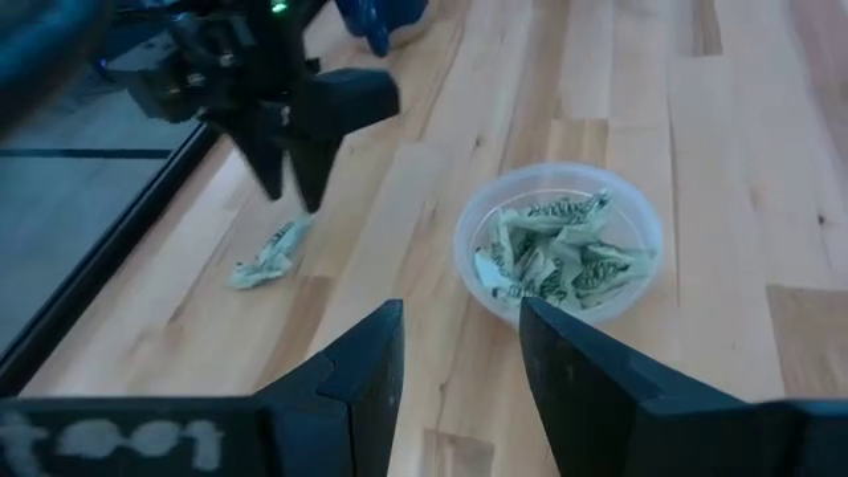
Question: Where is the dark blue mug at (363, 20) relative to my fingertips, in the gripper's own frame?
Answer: 7.5 cm left, 11.9 cm up, 38.1 cm forward

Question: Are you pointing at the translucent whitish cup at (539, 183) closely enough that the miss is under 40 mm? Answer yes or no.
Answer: No

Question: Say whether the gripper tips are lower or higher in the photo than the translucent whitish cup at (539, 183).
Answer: Lower

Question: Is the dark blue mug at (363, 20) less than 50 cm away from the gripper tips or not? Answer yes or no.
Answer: Yes

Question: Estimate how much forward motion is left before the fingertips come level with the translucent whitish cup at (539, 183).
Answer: 16.0 cm

